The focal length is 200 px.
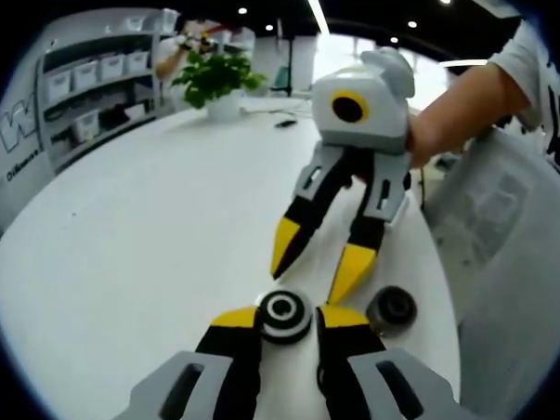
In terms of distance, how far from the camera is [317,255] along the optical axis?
0.188 m

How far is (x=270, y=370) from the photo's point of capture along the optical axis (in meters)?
0.101

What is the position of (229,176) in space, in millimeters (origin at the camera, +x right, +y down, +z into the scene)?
(-83, -56, 318)

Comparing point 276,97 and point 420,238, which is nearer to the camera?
point 420,238

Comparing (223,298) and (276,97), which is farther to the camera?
(276,97)

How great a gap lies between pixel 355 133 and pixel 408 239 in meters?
0.153

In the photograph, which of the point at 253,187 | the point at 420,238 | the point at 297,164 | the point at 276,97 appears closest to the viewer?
the point at 420,238

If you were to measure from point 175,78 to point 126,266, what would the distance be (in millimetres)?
697

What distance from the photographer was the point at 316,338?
0.396ft

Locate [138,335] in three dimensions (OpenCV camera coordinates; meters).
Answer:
(-0.116, 0.101, 0.105)

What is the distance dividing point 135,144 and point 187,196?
0.522 meters

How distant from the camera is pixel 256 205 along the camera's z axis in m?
0.251

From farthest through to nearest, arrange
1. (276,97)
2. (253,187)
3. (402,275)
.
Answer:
1. (276,97)
2. (253,187)
3. (402,275)

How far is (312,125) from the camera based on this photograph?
64.1 cm

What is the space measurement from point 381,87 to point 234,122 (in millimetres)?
674

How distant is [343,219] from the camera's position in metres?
0.232

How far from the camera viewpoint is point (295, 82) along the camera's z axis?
3.890 meters

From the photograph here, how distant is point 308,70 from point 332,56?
0.664 m

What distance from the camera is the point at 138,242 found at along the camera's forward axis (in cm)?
18.9

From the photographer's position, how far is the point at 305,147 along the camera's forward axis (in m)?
0.444

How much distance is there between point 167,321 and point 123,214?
20.0cm

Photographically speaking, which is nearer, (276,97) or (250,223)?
(250,223)

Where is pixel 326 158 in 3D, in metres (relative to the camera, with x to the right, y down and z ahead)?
(0.042, -0.047, 0.173)
